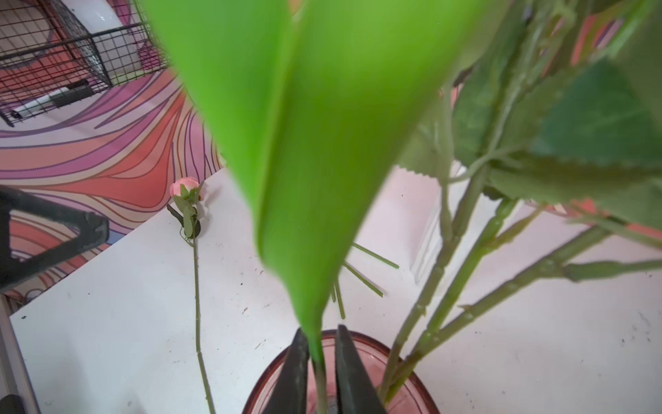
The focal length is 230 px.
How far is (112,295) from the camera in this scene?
0.40 meters

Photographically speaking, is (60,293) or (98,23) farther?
(60,293)

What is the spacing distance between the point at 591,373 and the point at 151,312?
609 mm

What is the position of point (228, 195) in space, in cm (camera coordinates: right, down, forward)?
(-20.9, -2.5, 54.9)

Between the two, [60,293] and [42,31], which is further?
[60,293]

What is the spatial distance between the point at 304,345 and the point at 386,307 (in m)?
0.31

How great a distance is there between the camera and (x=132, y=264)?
1.440 feet

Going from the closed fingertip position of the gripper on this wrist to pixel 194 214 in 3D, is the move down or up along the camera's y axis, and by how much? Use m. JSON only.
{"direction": "up", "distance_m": 0.035}

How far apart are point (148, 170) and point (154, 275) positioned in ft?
0.83

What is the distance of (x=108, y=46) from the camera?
0.978 ft

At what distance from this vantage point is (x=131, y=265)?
1.430 ft

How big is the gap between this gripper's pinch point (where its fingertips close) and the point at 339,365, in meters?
0.02

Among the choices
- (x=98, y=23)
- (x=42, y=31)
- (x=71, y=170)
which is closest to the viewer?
(x=98, y=23)

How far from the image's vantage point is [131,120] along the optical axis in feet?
1.59

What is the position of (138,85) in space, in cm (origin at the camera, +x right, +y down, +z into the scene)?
(-36.6, -23.2, 47.3)

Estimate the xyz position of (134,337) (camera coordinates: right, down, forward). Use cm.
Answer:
(-27.4, 18.5, 34.9)

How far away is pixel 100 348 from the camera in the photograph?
0.34 meters

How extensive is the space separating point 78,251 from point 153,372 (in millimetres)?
261

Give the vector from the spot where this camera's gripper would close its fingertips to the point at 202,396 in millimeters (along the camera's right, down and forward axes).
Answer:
(-144, 176, 200)

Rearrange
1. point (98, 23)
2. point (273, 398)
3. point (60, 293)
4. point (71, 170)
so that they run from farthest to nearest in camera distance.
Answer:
point (71, 170) > point (60, 293) > point (98, 23) > point (273, 398)

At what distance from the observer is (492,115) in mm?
61

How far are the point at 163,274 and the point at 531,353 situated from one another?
0.57 metres

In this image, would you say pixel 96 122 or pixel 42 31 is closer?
pixel 42 31

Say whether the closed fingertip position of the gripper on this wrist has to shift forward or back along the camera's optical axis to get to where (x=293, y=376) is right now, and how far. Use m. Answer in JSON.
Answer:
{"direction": "back", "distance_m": 0.026}

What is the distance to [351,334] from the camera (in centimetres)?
13.4

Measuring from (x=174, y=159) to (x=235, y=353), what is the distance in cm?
46.6

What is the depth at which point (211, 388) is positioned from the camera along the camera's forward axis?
11.78 inches
